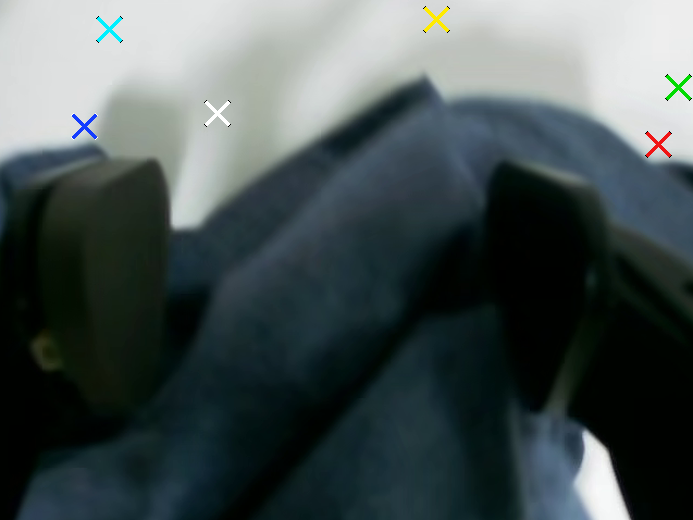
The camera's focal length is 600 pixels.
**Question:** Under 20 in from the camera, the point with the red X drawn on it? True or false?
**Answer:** True.

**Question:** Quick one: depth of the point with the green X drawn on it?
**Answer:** 9.3 in.

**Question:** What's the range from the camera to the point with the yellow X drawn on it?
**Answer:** 8.4 in.

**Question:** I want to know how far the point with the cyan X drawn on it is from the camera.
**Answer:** 7.4 in.

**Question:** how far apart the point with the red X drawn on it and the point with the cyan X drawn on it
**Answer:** 8.1 in.

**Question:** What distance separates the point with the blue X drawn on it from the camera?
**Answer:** 7.4 in.

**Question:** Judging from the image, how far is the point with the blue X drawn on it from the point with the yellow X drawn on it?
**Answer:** 5.1 in.

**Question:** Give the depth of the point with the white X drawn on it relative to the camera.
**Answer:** 7.7 in.

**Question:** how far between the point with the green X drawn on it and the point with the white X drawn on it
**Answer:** 7.1 in.

